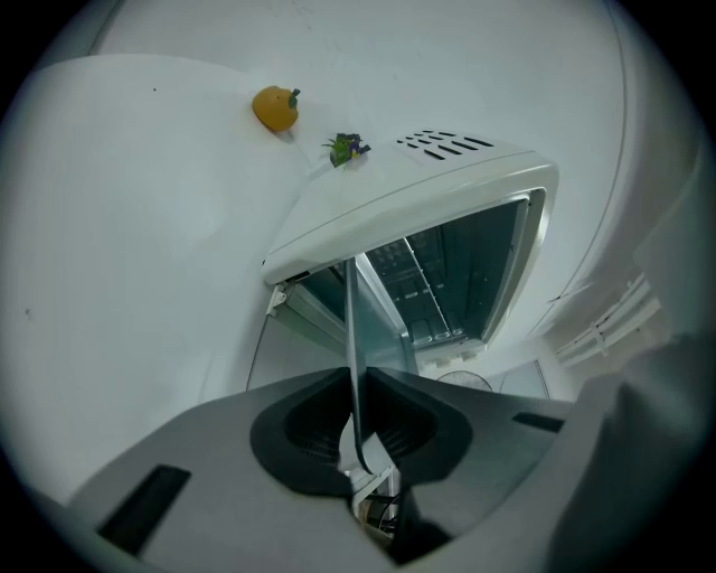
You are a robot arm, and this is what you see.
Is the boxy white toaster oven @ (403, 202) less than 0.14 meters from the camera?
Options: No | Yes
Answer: Yes
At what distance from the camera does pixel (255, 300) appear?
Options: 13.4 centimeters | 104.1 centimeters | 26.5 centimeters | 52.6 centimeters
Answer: 13.4 centimeters
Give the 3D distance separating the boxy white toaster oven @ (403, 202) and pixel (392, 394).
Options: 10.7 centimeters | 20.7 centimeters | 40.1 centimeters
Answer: 10.7 centimeters
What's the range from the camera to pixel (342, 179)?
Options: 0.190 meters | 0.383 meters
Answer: 0.190 meters
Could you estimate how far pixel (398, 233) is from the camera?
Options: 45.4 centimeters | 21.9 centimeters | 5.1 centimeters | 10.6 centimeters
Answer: 10.6 centimeters
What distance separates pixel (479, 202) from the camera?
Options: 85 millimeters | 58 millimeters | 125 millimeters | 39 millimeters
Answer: 85 millimeters
